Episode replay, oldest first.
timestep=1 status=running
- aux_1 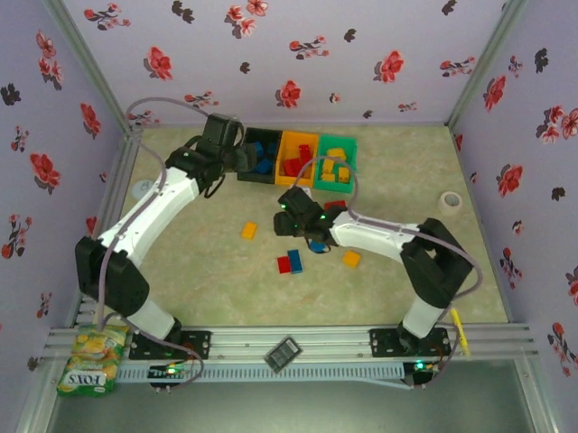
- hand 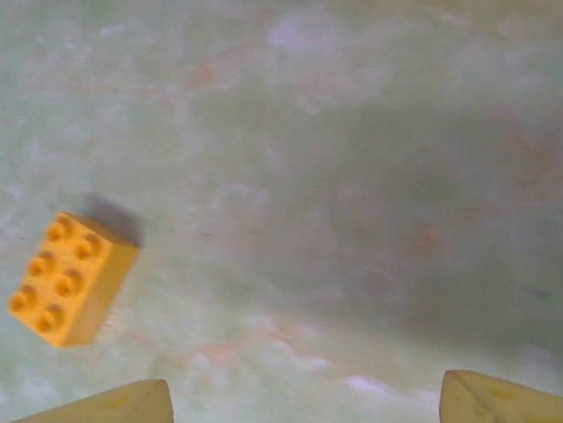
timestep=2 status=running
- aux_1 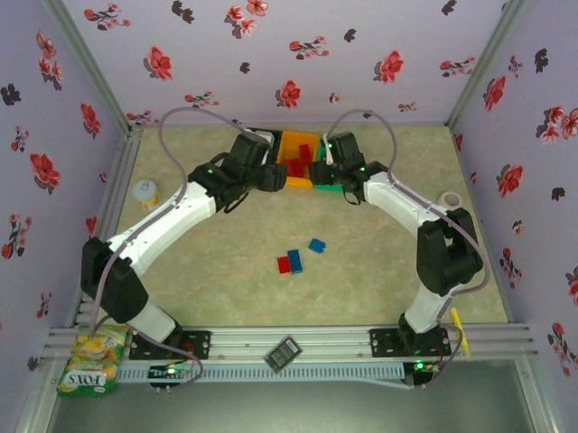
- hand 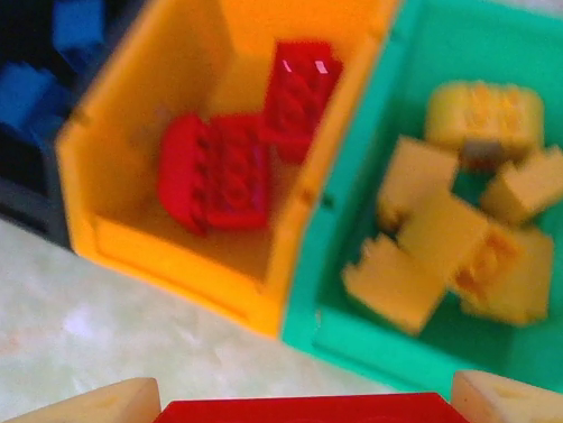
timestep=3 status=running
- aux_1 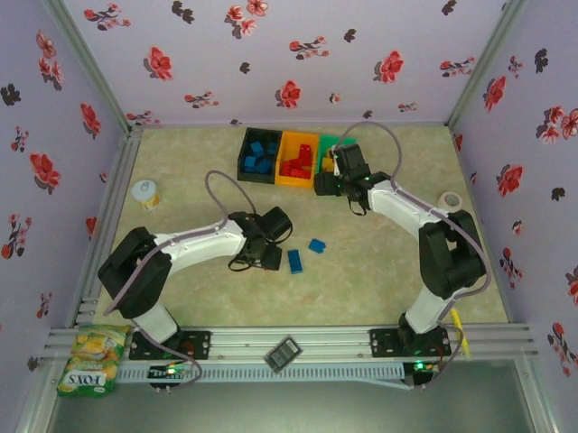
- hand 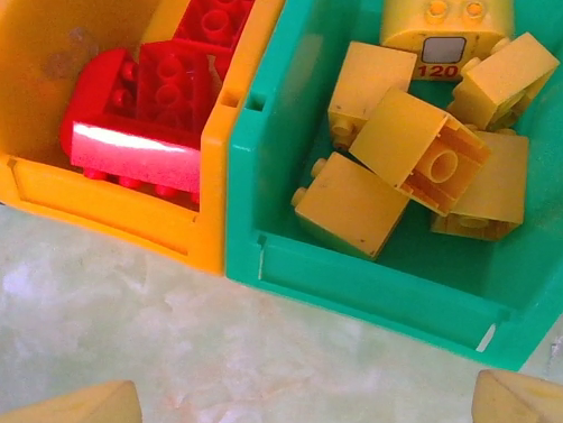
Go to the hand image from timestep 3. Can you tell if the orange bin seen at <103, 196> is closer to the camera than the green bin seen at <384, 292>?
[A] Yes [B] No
B
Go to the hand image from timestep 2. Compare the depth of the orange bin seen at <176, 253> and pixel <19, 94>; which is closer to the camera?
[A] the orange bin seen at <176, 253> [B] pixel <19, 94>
A
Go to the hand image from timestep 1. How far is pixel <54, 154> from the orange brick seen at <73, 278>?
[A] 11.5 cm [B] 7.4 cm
B
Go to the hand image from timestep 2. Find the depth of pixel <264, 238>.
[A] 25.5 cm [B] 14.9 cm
A
